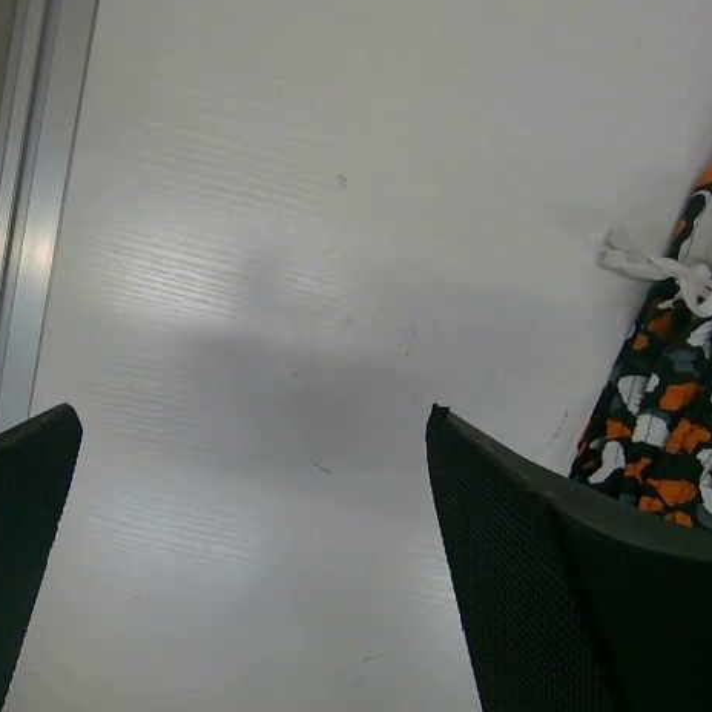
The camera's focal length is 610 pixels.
Give the lateral move that would center the gripper on the white drawstring near 626,255.
Right by 8.5 inches
How far ahead of the fingertips, along the gripper's axis, is the white drawstring near 626,255?
About 7.5 inches
